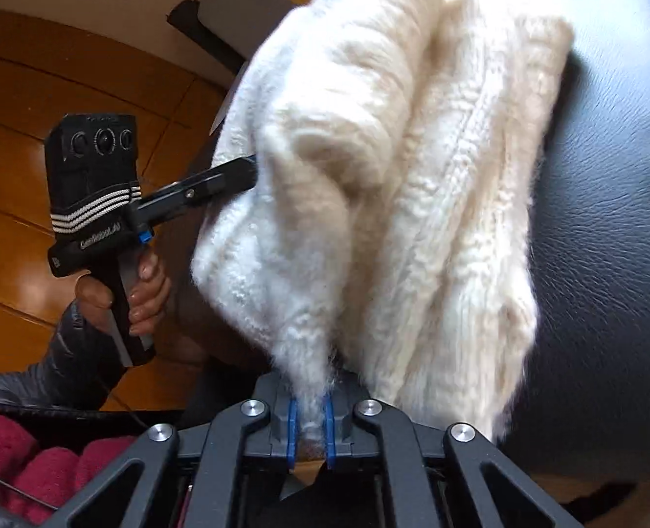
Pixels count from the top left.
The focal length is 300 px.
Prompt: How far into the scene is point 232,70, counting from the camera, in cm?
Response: Approximately 138.9 cm.

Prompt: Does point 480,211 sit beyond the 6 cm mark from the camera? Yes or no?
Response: Yes.

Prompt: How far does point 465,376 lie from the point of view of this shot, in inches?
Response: Approximately 3.4 in.

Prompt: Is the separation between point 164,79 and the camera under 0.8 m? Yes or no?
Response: No.

